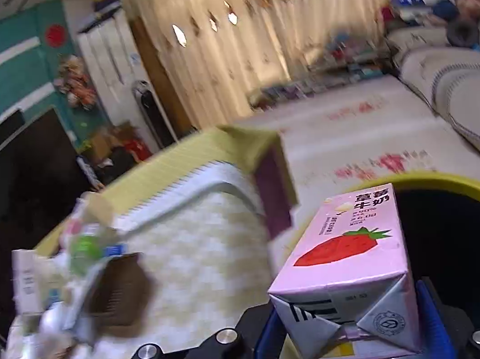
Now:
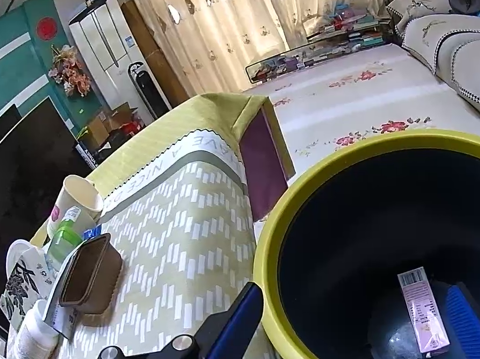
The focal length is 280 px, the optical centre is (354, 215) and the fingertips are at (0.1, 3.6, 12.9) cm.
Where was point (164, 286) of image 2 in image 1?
[199, 302]
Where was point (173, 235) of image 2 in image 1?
[205, 258]
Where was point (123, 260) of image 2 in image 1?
[150, 278]
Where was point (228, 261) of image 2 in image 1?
[257, 283]
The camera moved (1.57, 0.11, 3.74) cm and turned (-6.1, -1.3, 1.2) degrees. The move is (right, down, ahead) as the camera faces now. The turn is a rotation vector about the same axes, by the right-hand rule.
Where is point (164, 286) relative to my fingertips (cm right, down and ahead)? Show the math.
Match in image 1: (199, 302)
Lens distortion: too large to triangulate
Estimated depth ≈ 14.4 cm
Right of the camera ≈ -12.1 cm
Down from the camera ≈ 4.5 cm
Offset = (right, down, depth) - fingertips = (-12.1, 4.5, 14.4) - (0.1, 3.6, 12.9) = (-12.2, 0.9, 1.5) cm
If I closed now, would that point be between the fingertips? no
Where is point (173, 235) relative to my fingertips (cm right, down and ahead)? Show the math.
Match in image 1: (205, 258)
Lens distortion: too large to triangulate
Estimated depth ≈ 17.4 cm
Right of the camera ≈ -13.3 cm
Down from the camera ≈ 1.4 cm
Offset = (right, down, depth) - fingertips = (-13.3, 1.4, 17.4) - (0.1, 3.6, 12.9) = (-13.4, -2.2, 4.5) cm
If I closed now, would that point be between the fingertips? no
